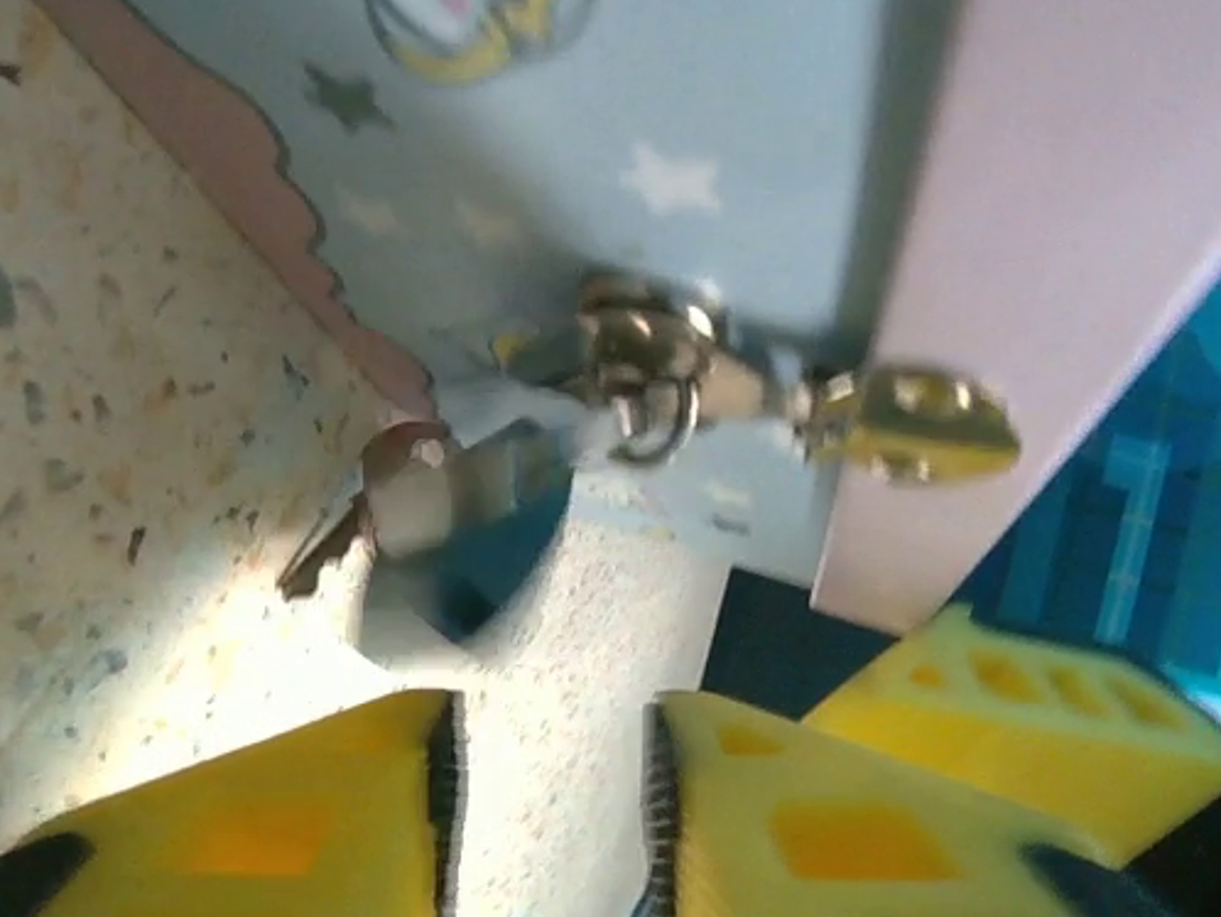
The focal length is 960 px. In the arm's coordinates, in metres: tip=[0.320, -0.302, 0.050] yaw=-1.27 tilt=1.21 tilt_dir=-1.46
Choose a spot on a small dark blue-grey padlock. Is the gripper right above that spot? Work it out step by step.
Small dark blue-grey padlock: pixel (481, 538)
Going straight down, the gripper lands at: (218, 621)
Gap right in the image ≈ 0.018 m
Gap up in the image ≈ 0.005 m
Image right, in the arm's axes = (cos(yaw), sin(yaw)) = (cos(-1.27), sin(-1.27)) = (0.296, -0.955)
Image up, in the arm's axes = (-sin(yaw), cos(yaw)) = (0.955, 0.296)
Move = gap right · image right + gap up · image up = 0.018 · (0.296, -0.955) + 0.005 · (0.955, 0.296) = (0.010, -0.016) m
Target = tip + move = (0.320, -0.302) + (0.010, -0.016) = (0.330, -0.318) m
Distance to move = √(0.010² + (-0.016)²) = 0.019 m
Lined up (within 0.02 m)? 0.019 < 0.02, so yes
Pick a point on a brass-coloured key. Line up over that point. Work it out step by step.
Brass-coloured key: pixel (903, 420)
Going straight down, the gripper lands at: (218, 621)
Gap right in the image ≈ 0.014 m
Gap up in the image ≈ 0.036 m
Image right, in the arm's axes = (cos(yaw), sin(yaw)) = (cos(-1.27), sin(-1.27)) = (0.296, -0.955)
Image up, in the arm's axes = (-sin(yaw), cos(yaw)) = (0.955, 0.296)
Move = gap right · image right + gap up · image up = 0.014 · (0.296, -0.955) + 0.036 · (0.955, 0.296) = (0.039, -0.003) m
Target = tip + move = (0.320, -0.302) + (0.039, -0.003) = (0.359, -0.305) m
Distance to move = √(0.039² + (-0.003)²) = 0.039 m
Already lined up (within 0.02 m)? 0.039 ≥ 0.02, so no
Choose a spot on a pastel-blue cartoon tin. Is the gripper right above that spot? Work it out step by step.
Pastel-blue cartoon tin: pixel (491, 47)
Going straight down, the gripper lands at: (218, 621)
Gap right in the image ≈ 0.002 m
Gap up in the image ≈ 0.065 m
Image right, in the arm's axes = (cos(yaw), sin(yaw)) = (cos(-1.27), sin(-1.27)) = (0.296, -0.955)
Image up, in the arm's axes = (-sin(yaw), cos(yaw)) = (0.955, 0.296)
Move = gap right · image right + gap up · image up = 0.002 · (0.296, -0.955) + 0.065 · (0.955, 0.296) = (0.063, 0.017) m
Target = tip + move = (0.320, -0.302) + (0.063, 0.017) = (0.383, -0.285) m
Distance to move = √(0.063² + 0.017²) = 0.065 m
Lined up (within 0.02 m)? 0.065 ≥ 0.02, so no
